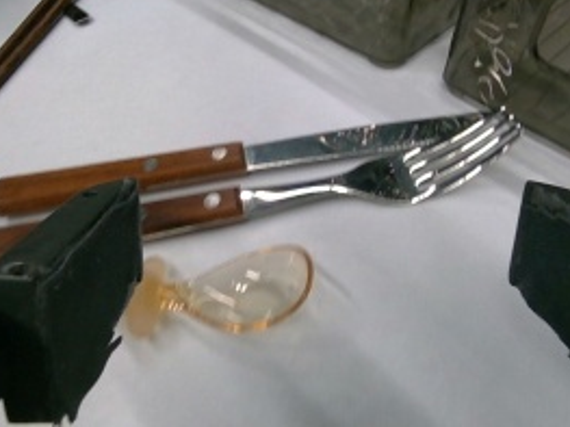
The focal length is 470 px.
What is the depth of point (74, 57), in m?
0.253
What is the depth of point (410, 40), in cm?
22.0
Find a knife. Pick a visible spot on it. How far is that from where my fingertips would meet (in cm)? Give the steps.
Where the fingertips would meet: at (316, 194), depth ≈ 11.2 cm
Knife: at (31, 193), depth ≈ 17.5 cm
Forward = object depth − fingertip depth = 17.5 − 11.2 = 6.3 cm
Right of the fingertips ≈ -10.2 cm
Down from the fingertips ≈ 0.4 cm
Straight-line distance = √(forward² + right² + down²) = √(6.3² + (-10.2)² + 0.4²) = 12.0 cm
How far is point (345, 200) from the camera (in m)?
0.176
